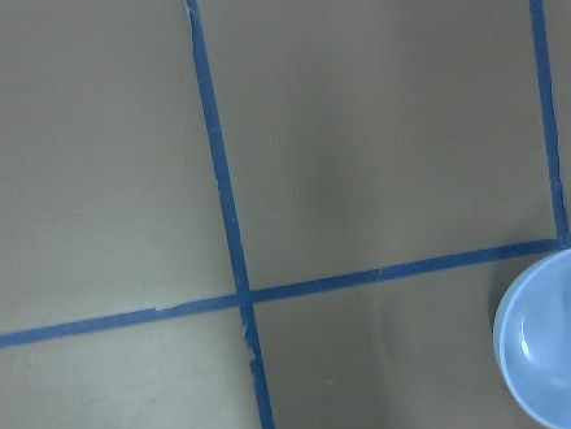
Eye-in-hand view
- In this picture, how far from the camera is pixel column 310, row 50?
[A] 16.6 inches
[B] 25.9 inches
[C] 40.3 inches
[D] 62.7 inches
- [A] 16.6 inches
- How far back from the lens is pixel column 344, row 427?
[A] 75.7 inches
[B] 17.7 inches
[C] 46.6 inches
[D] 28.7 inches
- [B] 17.7 inches
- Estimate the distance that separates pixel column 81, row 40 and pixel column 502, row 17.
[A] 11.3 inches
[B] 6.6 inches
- [A] 11.3 inches
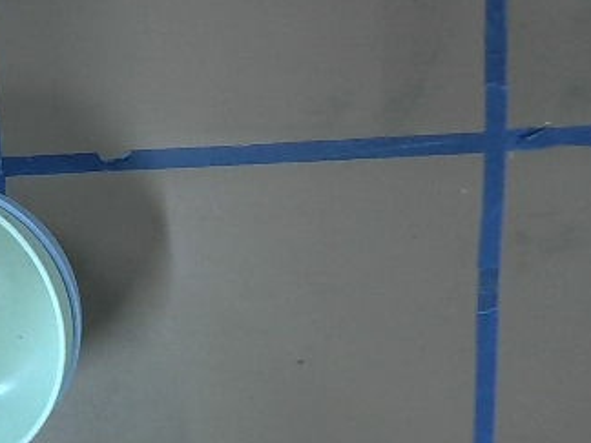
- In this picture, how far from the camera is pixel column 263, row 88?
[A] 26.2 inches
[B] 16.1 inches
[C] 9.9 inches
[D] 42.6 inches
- [B] 16.1 inches
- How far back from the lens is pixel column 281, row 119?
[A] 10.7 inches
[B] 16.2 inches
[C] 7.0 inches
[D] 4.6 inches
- [B] 16.2 inches
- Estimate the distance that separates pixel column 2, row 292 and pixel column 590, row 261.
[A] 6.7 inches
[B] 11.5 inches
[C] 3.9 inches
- [B] 11.5 inches
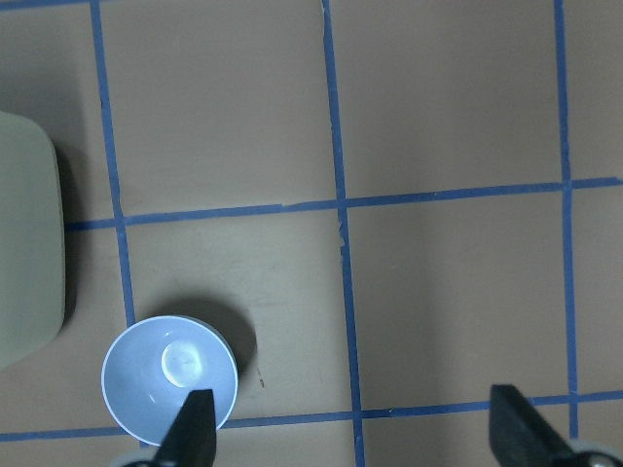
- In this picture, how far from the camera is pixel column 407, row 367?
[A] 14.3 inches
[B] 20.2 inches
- [B] 20.2 inches
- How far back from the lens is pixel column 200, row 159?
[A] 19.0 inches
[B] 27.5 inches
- [A] 19.0 inches
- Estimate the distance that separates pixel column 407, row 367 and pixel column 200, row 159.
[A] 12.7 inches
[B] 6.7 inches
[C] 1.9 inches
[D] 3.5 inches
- [A] 12.7 inches
